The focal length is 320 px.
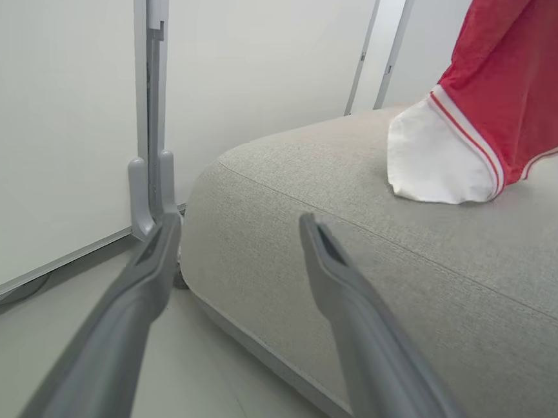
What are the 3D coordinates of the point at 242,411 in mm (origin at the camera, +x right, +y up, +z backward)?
(-55, -312, -481)

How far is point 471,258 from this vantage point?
1.015ft

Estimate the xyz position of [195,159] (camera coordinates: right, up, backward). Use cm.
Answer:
(-21.5, 12.9, -79.6)

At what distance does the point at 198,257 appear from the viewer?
0.479m

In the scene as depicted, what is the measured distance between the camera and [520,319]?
0.911ft

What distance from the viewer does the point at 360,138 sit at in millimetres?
534

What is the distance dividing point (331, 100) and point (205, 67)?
2.448ft

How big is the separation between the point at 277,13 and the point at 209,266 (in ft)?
2.313

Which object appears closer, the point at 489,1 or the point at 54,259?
the point at 489,1

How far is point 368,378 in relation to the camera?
0.056 m

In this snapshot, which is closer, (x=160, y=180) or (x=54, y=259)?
(x=54, y=259)

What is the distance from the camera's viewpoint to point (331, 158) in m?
0.444

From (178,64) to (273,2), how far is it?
0.336m

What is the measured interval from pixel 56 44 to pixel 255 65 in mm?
509

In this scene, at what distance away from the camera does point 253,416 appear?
47.8 cm

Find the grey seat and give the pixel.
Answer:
(418, 288)

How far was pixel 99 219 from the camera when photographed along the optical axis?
0.618 m

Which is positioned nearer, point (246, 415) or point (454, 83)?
point (454, 83)
